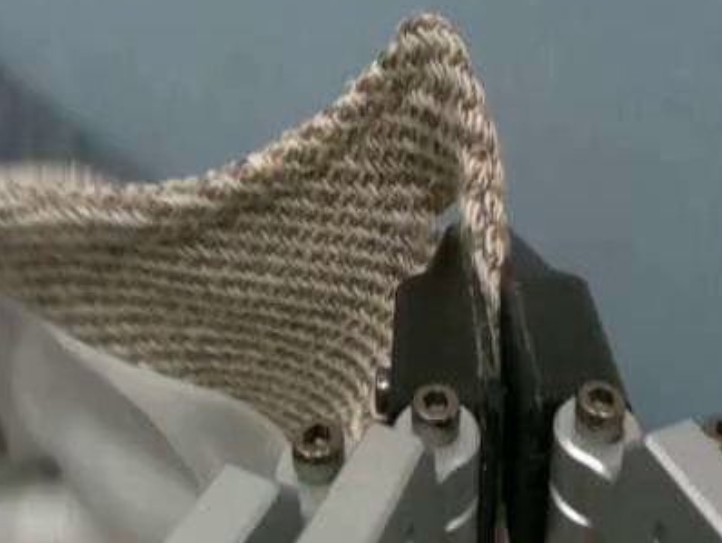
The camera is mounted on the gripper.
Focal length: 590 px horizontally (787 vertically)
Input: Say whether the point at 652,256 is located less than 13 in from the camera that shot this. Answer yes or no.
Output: no
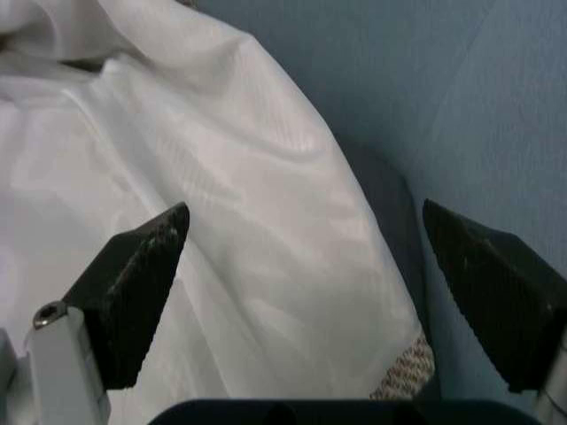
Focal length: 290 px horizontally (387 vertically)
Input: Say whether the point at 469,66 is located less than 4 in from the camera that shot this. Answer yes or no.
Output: no
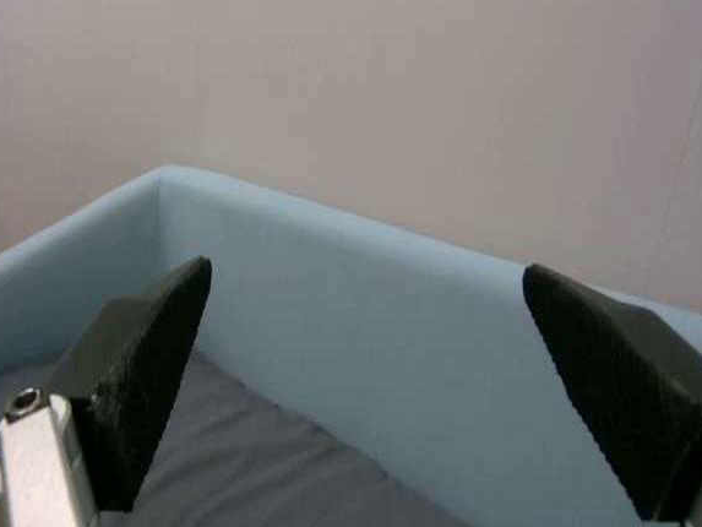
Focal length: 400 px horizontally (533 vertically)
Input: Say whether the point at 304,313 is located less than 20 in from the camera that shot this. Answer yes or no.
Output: no
